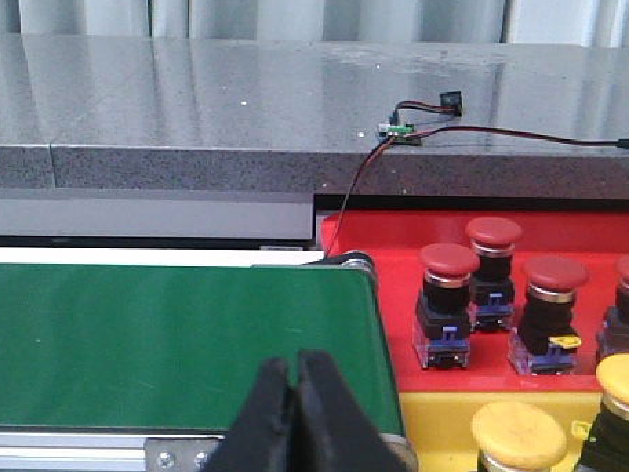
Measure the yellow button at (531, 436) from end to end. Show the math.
Actual size ~ 3.6 cm
Opposite edges: (473, 436), (564, 436)
Apparent size = 564 - 473 = 91 px
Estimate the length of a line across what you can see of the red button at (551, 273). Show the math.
Actual size ~ 3.5 cm
Opposite edges: (526, 273), (588, 273)
Apparent size = 588 - 526 = 62 px
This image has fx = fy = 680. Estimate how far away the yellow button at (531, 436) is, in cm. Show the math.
Distance = focal length * actual size / apparent size = 680 * 3.6 / 91 = 26.9 cm
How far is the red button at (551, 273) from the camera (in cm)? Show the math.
Distance = focal length * actual size / apparent size = 680 * 3.5 / 62 = 38.4 cm
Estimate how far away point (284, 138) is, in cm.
60.1
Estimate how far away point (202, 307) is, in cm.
38.1
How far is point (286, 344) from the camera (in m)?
0.349
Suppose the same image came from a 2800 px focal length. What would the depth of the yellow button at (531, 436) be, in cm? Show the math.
Distance = focal length * actual size / apparent size = 2800 * 3.6 / 91 = 110.8 cm
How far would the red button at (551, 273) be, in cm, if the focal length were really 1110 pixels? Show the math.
Distance = focal length * actual size / apparent size = 1110 * 3.5 / 62 = 62.7 cm
